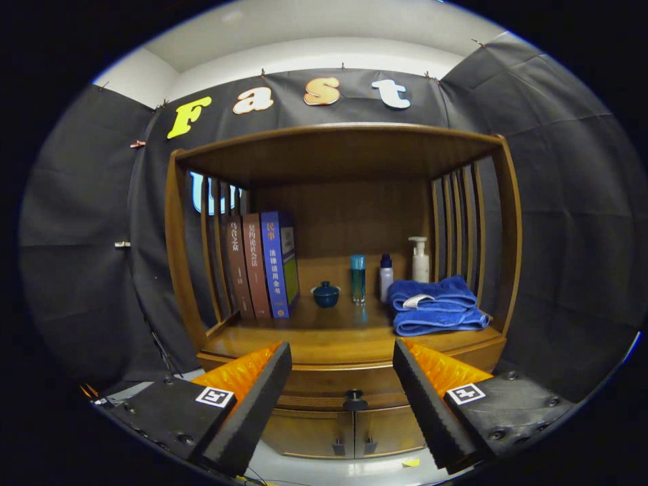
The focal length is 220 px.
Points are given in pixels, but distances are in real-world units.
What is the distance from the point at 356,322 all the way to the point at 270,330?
174 millimetres

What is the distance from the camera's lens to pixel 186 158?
0.279 meters

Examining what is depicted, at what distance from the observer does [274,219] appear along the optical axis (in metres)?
0.461

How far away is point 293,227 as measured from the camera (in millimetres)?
618

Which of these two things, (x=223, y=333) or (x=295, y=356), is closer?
(x=295, y=356)

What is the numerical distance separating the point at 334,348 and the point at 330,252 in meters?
0.353

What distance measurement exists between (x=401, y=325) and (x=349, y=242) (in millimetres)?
335

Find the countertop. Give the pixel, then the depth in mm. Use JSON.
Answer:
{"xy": [336, 341], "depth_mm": 345}

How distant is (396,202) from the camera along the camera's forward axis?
0.597m

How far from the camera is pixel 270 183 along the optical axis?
55.1cm

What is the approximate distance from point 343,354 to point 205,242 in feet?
1.088

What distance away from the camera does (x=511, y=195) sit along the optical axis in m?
0.240

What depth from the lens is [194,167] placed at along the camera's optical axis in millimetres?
324

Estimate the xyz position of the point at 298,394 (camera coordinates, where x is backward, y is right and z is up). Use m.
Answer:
(-0.268, -0.046, -0.272)

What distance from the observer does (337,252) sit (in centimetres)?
63.0

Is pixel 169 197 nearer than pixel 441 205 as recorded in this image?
Yes

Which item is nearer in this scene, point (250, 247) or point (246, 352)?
point (246, 352)

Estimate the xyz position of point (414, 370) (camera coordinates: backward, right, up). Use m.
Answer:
(-0.086, 0.044, -0.073)
